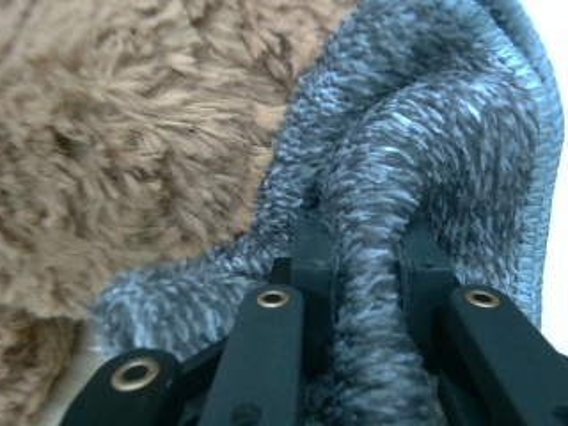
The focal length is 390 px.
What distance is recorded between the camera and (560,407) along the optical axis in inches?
1.76

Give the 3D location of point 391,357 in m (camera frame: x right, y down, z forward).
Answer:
(0.021, 0.028, 0.072)

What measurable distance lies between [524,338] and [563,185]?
15.8 cm

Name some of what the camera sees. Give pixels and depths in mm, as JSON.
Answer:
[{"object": "grey knit garment", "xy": [442, 151], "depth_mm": 87}]

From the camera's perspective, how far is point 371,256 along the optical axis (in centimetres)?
8.1

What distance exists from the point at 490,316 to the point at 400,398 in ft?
0.07

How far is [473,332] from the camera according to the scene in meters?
0.06

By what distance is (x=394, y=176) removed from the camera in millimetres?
86

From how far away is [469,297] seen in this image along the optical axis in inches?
2.65

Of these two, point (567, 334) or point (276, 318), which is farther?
point (567, 334)

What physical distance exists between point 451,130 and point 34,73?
12.4 cm

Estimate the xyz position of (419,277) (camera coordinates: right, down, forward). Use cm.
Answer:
(2.6, 1.2, 7.1)

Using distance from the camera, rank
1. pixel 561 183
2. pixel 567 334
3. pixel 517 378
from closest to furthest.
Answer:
pixel 517 378, pixel 567 334, pixel 561 183

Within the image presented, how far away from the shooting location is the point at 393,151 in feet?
0.28

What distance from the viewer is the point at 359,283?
7.9 cm

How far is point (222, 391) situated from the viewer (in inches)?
2.01

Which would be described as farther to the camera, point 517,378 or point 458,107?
point 458,107
